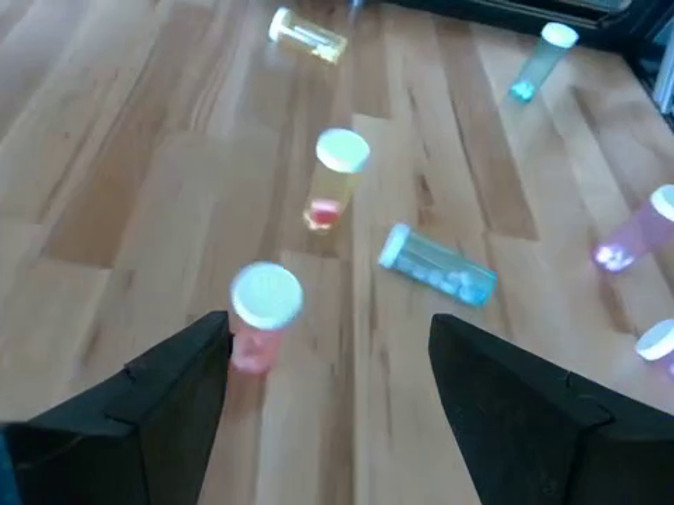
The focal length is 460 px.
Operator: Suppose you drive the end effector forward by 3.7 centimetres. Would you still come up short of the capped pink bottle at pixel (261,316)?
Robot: yes
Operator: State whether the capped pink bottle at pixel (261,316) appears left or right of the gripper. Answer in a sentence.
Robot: In this image, the capped pink bottle at pixel (261,316) sits on the gripper's left.
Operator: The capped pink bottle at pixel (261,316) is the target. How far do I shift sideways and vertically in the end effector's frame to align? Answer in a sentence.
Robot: The in-plane displacement from the gripper axis to the capped pink bottle at pixel (261,316) amounts to 2.4 centimetres to the left and 2.5 centimetres down.
